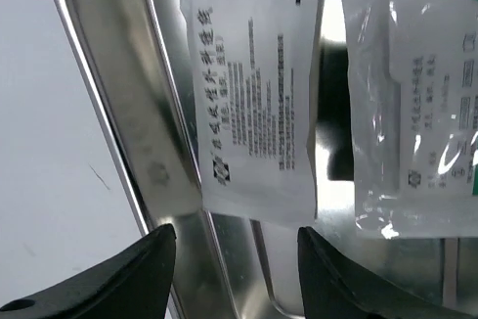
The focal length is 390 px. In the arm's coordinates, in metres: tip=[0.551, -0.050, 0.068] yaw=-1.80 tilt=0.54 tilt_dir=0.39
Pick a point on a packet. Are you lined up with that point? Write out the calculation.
Packet: pixel (248, 1)
Spot straight below the gripper: (265, 195)
Gap right in the image ≈ -0.006 m
Gap up in the image ≈ 0.082 m
Image right, in the arm's axes = (cos(yaw), sin(yaw)) = (cos(-1.80), sin(-1.80)) = (-0.227, -0.974)
Image up, in the arm's axes = (-sin(yaw), cos(yaw)) = (0.974, -0.227)
Move = gap right · image right + gap up · image up = -0.006 · (-0.227, -0.974) + 0.082 · (0.974, -0.227) = (0.081, -0.013) m
New position = tip + move = (0.551, -0.050) + (0.081, -0.013) = (0.632, -0.063) m
Distance to move = √(0.081² + (-0.013)²) = 0.082 m
Lined up (within 0.02 m)? 0.082 ≥ 0.02, so no
